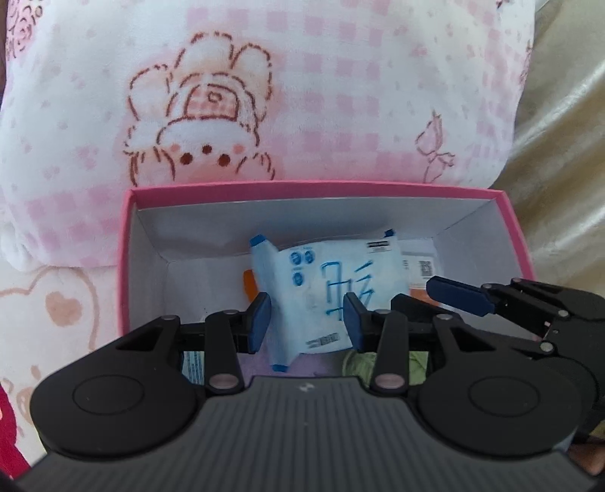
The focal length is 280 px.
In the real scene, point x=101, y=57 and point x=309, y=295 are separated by 7 inches, point to point.
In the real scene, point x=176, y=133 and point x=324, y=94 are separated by 4 inches, point to point.
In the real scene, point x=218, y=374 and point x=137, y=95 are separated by 6 inches, point to point.
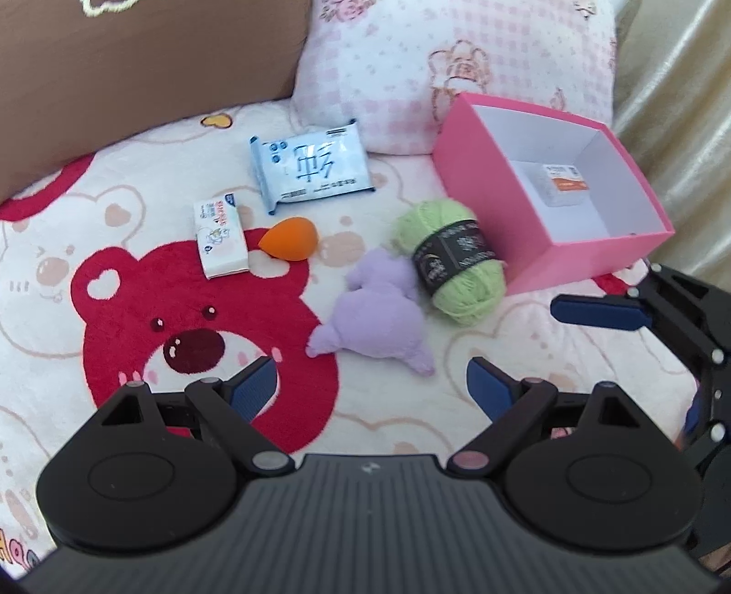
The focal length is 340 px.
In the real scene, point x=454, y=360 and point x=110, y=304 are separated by 13 inches, point to point.
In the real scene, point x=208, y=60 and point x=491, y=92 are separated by 14 inches, point to point.
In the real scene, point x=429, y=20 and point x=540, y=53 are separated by 8 inches, point to point.
